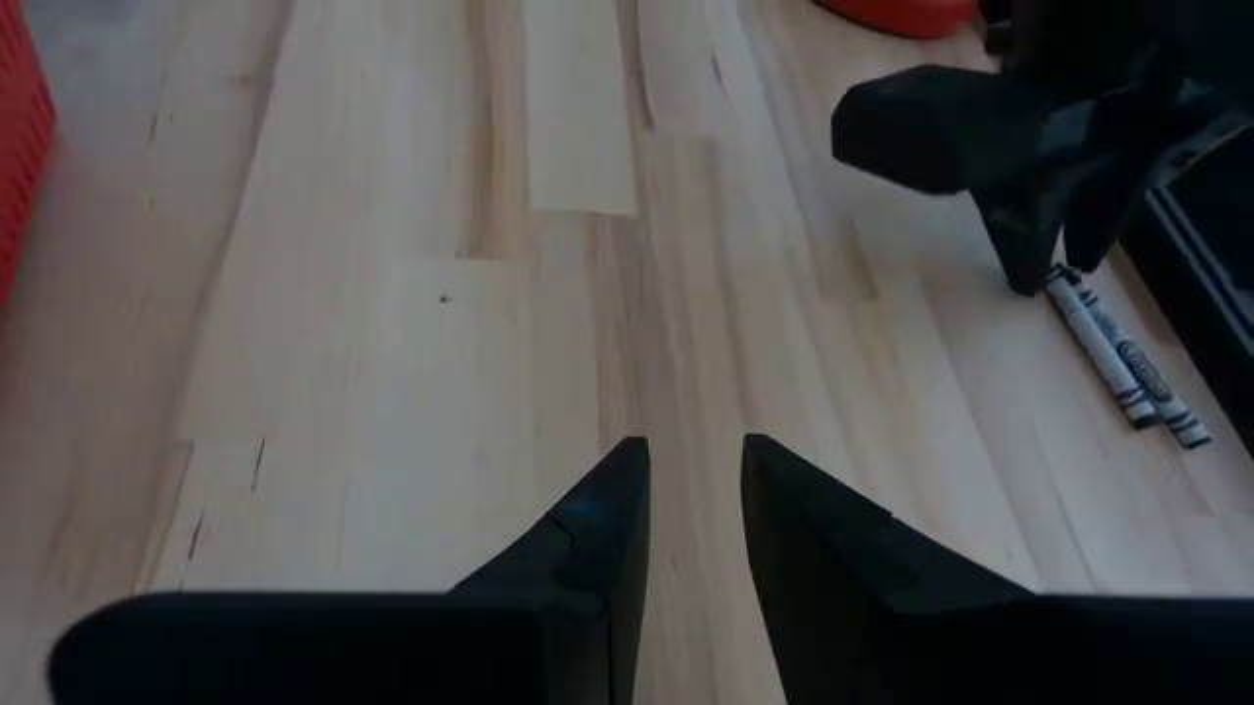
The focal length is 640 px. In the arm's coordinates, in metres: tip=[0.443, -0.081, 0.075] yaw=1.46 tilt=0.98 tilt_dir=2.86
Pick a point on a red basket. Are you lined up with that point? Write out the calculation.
Red basket: pixel (28, 116)
Going straight down, the gripper lands at: (601, 580)
Gap right in the image ≈ -0.176 m
Gap up in the image ≈ 0.111 m
Image right, in the arm's axes = (cos(yaw), sin(yaw)) = (cos(1.46), sin(1.46)) = (0.111, 0.994)
Image up, in the arm's axes = (-sin(yaw), cos(yaw)) = (-0.994, 0.111)
Move = gap right * image right + gap up * image up = -0.176 * (0.111, 0.994) + 0.111 * (-0.994, 0.111) = (-0.130, -0.163) m
New position = tip + move = (0.443, -0.081) + (-0.130, -0.163) = (0.313, -0.244) m
Length of the move = sqrt((-0.130)^2 + (-0.163)^2) = 0.208 m
Lined up (within 0.02 m)? 0.208 >= 0.02, so no
